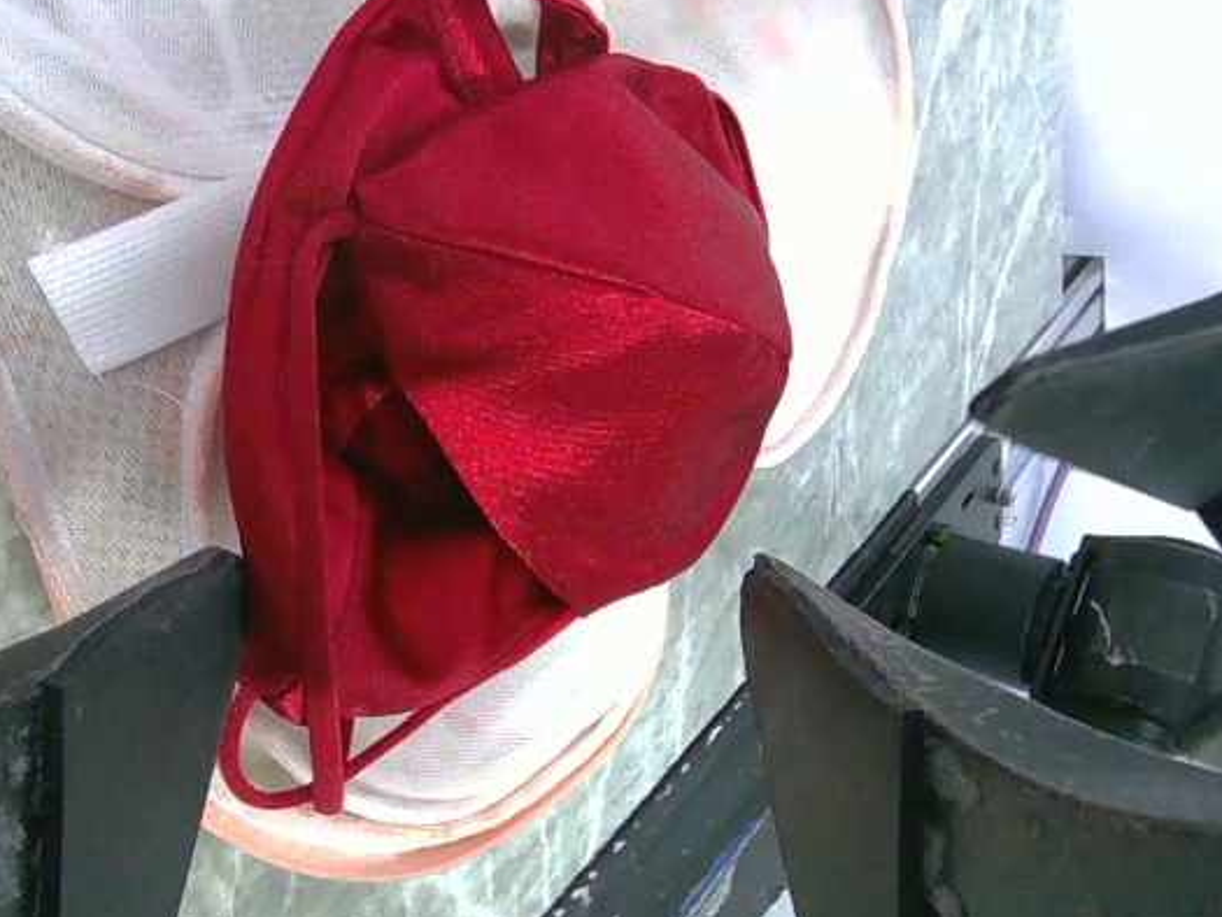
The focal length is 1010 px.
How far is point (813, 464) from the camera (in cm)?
40.8
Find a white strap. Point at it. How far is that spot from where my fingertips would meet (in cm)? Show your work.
Where the fingertips would meet: at (489, 571), depth: about 14.9 cm
White strap: at (131, 282), depth: about 18.5 cm
Forward = object depth - fingertip depth = 18.5 - 14.9 = 3.6 cm
Right of the fingertips: about -6.7 cm
Down from the fingertips: about -4.9 cm
Total distance = sqrt(forward^2 + right^2 + down^2) = sqrt(3.6^2 + (-6.7)^2 + (-4.9)^2) = 9.0 cm
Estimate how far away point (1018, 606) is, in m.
0.433
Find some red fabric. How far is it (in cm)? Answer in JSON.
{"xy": [508, 343], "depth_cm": 15.2}
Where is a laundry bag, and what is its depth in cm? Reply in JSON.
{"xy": [22, 61], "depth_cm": 16.0}
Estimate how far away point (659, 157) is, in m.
0.166
